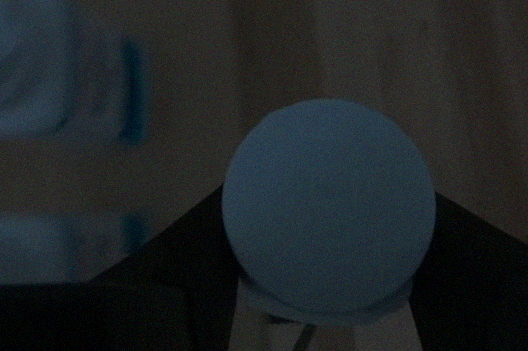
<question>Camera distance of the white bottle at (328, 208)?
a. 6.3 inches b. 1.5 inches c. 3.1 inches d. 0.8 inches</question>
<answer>c</answer>
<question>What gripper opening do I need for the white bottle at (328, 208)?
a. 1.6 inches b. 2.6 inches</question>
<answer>a</answer>
